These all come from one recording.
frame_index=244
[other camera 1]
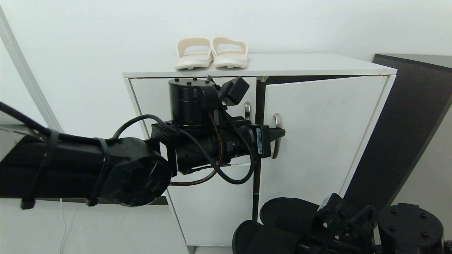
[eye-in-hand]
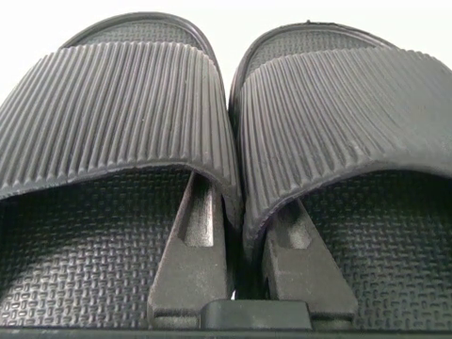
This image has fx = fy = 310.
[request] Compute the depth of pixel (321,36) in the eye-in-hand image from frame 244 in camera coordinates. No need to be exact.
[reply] 6 inches
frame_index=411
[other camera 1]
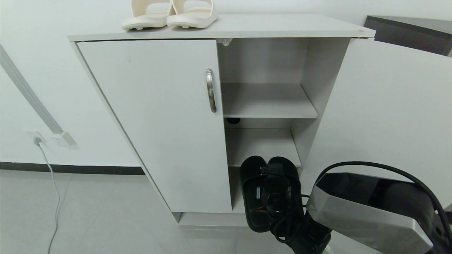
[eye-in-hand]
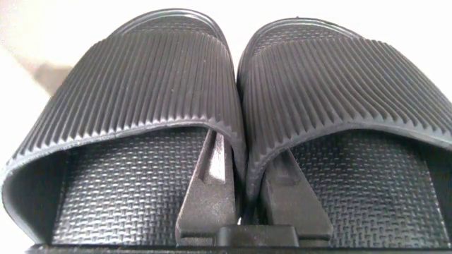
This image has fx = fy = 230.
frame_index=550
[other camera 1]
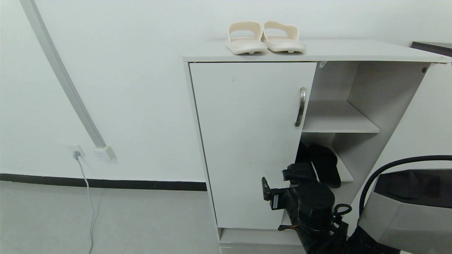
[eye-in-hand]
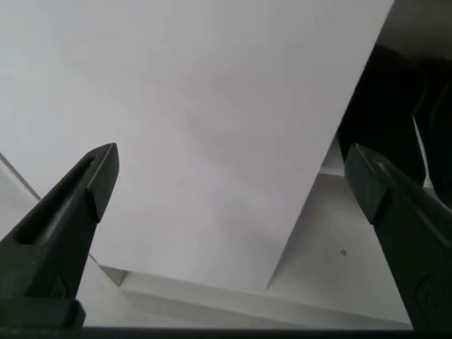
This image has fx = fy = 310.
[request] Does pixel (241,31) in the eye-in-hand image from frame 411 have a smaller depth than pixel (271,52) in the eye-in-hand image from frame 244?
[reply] no
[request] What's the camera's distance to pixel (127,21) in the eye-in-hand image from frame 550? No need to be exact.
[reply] 7 inches
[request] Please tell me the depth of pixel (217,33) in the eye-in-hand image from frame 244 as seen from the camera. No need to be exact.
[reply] 14 inches
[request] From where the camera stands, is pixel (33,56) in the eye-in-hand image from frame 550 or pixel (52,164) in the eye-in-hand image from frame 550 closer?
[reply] pixel (33,56) in the eye-in-hand image from frame 550
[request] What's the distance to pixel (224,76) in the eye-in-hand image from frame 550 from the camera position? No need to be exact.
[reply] 8 inches
